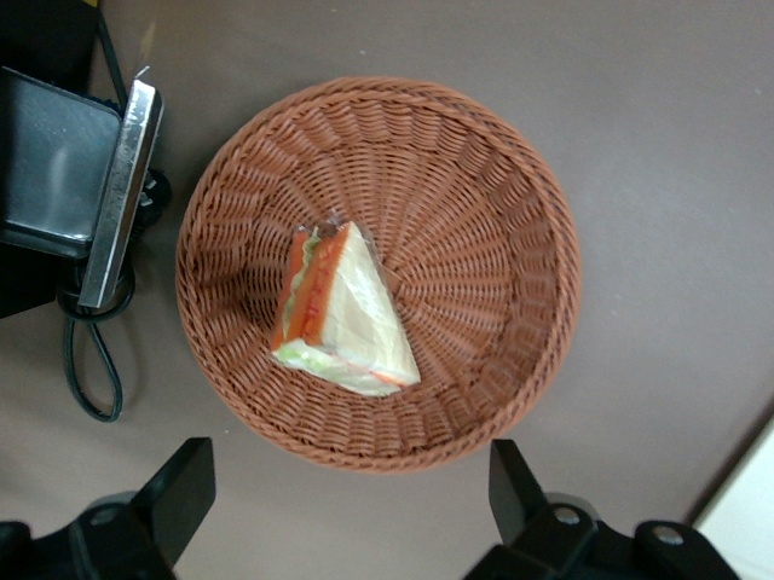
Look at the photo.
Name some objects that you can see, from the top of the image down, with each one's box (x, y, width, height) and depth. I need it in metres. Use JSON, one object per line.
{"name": "brown wicker basket", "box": [177, 77, 402, 395], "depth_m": 0.363}
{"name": "wrapped sandwich", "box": [271, 222, 149, 174], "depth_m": 0.277}

